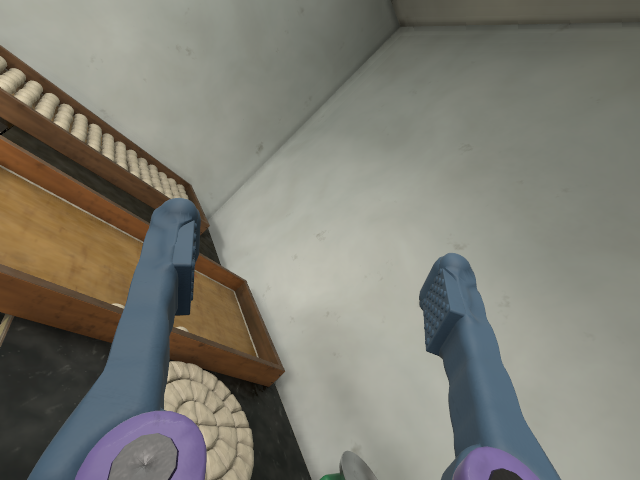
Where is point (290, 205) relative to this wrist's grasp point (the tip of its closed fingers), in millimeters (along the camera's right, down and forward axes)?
(-162, -196, 1533)

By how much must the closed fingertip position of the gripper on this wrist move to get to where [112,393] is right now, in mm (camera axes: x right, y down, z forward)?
(-38, 23, -79)

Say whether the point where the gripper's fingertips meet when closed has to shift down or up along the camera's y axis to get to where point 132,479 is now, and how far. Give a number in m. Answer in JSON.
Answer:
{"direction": "down", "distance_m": 0.029}

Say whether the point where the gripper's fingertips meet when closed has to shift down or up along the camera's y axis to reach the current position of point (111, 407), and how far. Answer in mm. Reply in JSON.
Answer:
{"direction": "down", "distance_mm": 24}

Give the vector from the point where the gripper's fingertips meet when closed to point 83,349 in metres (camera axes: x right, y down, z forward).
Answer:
(-0.473, 0.213, 0.473)

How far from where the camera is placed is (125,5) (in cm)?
141.5

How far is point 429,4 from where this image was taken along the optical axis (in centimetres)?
171.2

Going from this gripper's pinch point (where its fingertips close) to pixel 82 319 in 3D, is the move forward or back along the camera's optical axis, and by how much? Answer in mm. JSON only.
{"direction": "forward", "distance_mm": 475}

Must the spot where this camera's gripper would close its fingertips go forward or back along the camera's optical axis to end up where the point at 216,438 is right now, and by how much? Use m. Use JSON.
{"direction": "forward", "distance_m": 0.525}

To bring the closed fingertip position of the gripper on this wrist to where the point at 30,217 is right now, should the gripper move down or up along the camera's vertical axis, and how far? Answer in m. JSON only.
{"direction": "up", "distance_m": 0.062}

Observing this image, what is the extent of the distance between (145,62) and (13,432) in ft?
5.545

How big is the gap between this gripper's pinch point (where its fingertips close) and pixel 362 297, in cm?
100.6

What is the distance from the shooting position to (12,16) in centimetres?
128.3

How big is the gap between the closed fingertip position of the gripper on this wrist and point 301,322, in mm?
1119

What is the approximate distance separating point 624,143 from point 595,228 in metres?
0.299

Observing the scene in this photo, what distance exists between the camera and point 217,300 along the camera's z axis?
1181 millimetres

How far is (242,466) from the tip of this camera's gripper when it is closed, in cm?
72.4

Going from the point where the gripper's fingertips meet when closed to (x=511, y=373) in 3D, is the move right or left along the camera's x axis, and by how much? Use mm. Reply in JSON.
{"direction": "right", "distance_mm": 477}

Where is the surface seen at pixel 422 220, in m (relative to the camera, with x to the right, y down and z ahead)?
(0.384, -0.073, 1.137)

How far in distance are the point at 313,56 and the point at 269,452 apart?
2.027 metres
